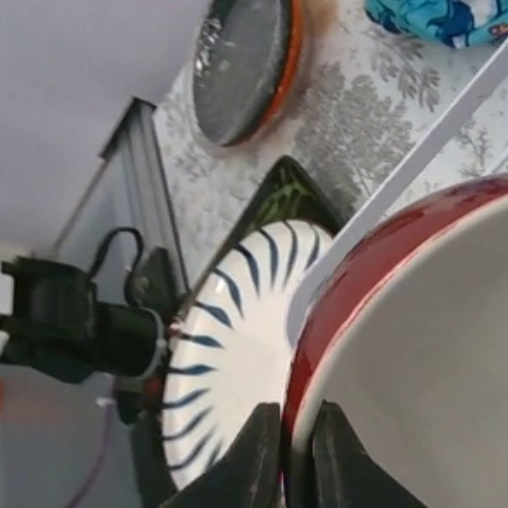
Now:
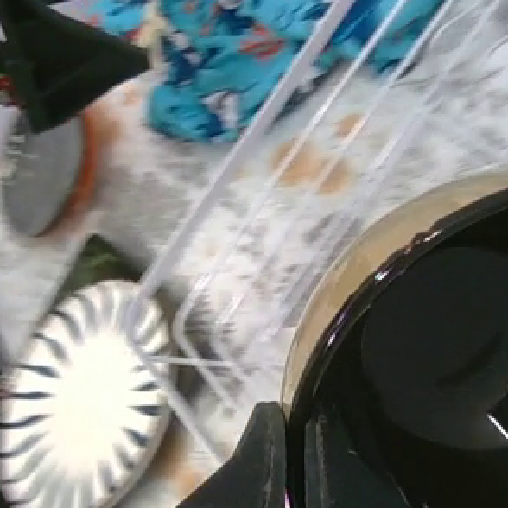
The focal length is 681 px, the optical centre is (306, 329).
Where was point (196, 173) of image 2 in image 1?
[422, 85]
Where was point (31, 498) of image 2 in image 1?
[188, 460]
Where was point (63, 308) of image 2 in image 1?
[245, 244]
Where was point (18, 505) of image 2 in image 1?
[174, 469]
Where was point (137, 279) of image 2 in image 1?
[331, 223]
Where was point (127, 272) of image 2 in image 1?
[318, 211]
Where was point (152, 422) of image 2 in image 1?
hidden
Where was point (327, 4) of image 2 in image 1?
out of view
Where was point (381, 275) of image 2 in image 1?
moved
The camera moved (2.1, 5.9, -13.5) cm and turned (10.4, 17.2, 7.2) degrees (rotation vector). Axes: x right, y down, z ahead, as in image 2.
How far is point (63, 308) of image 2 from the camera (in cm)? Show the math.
Match in image 1: (245, 244)
Lens distortion: small
With the camera's turn undone = (245, 244) rotated by (-10.4, -17.2, -7.2) degrees = (24, 389)
Shift in y = 389 - 308 = 81 px
Pixels from centre = 389 - 329 = 60 px
Depth = (focal length * move down - pixels from centre * move ahead) / shift = (681 * 5.9 - 60 * (-13.5)) / 81 = (4017.9 - (-810)) / 81 = 4827.9 / 81 = 59.6 cm
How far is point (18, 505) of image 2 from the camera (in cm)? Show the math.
Match in image 1: (174, 469)
Lens distortion: small
With the camera's turn undone = (174, 469) rotated by (-10.4, -17.2, -7.2) degrees = (-43, 663)
Shift in y = 663 - 505 = 158 px
Pixels from centre = 663 - 329 = 334 px
Depth = (focal length * move down - pixels from centre * move ahead) / shift = (681 * 5.9 - 334 * (-13.5)) / 158 = (4017.9 - (-4509)) / 158 = 8526.9 / 158 = 54.0 cm
